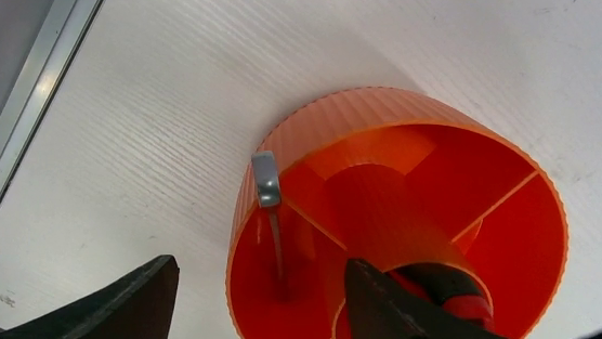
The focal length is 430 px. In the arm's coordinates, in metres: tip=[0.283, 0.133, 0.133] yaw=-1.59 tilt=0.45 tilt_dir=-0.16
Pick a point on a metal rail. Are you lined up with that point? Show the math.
Metal rail: at (30, 114)
Spot straight below the gripper: (254, 165)
Gap right in the picture ≈ -0.133 m
Gap up in the picture ≈ 0.029 m
Picture right, in the arm's axes = (cos(yaw), sin(yaw)) = (cos(-1.59), sin(-1.59)) = (-0.019, -1.000)
Picture up, in the arm's axes = (-sin(yaw), cos(yaw)) = (1.000, -0.019)
Move = gap right · picture right + gap up · picture up = -0.133 · (-0.019, -1.000) + 0.029 · (1.000, -0.019) = (0.032, 0.132) m
Target = tip + move = (0.283, 0.133) + (0.032, 0.132) = (0.315, 0.265) m
Distance to move = √(0.032² + 0.132²) = 0.136 m
Lined up (within 0.02 m)? 0.136 ≥ 0.02, so no
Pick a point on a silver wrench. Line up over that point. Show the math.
Silver wrench: at (267, 187)
Spot straight below the gripper: (254, 165)
Gap right in the picture ≈ 0.003 m
Gap up in the picture ≈ 0.029 m, ignoring height (the point only appears below the landing spot because of the viewpoint)
Picture right, in the arm's axes = (cos(yaw), sin(yaw)) = (cos(-1.59), sin(-1.59)) = (-0.019, -1.000)
Picture up, in the arm's axes = (-sin(yaw), cos(yaw)) = (1.000, -0.019)
Move = gap right · picture right + gap up · picture up = 0.003 · (-0.019, -1.000) + 0.029 · (1.000, -0.019) = (0.029, -0.004) m
Target = tip + move = (0.283, 0.133) + (0.029, -0.004) = (0.312, 0.129) m
Distance to move = √(0.029² + (-0.004)²) = 0.029 m
Lined up to begin with (within 0.02 m)? 0.029 ≥ 0.02, so no
